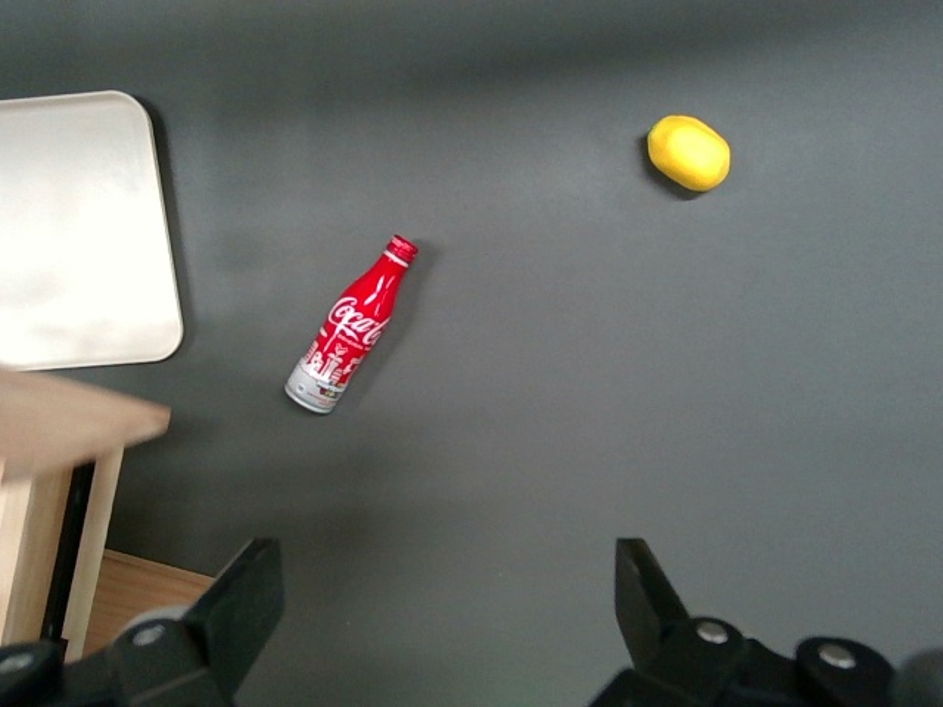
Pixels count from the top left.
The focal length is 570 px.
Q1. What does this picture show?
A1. A gripper's dark jaws reach over a grey surface holding a red Coca-Cola bottle, a yellow lemon-like object and a pale tray, with a wooden structure at the lower left.

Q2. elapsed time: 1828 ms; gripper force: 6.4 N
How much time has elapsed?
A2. The elapsed time is 1828 ms.

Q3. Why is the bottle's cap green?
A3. The bottle's cap is red, not green.

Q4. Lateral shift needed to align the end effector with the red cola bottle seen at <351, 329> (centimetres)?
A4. Seen from the wrist camera, the red cola bottle seen at <351, 329> is offset from the fingertips by 11.0 cm left.

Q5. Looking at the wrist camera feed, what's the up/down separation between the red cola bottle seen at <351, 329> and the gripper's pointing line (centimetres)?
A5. In tool coordinates, the vertical delta from the gripper's pointing axis to the red cola bottle seen at <351, 329> is 2.8 cm up.

